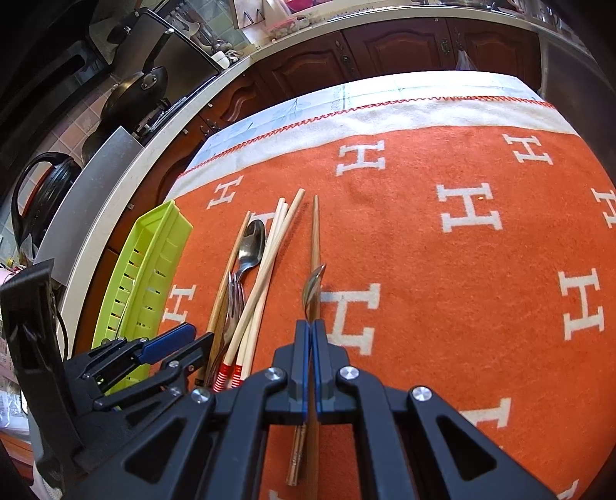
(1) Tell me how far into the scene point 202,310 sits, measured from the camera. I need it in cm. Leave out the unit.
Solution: 20
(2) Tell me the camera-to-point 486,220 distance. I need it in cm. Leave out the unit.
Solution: 13
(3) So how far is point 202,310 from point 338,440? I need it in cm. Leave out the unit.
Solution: 16
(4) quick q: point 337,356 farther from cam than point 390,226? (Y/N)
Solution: N
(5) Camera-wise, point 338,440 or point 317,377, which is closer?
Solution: point 317,377
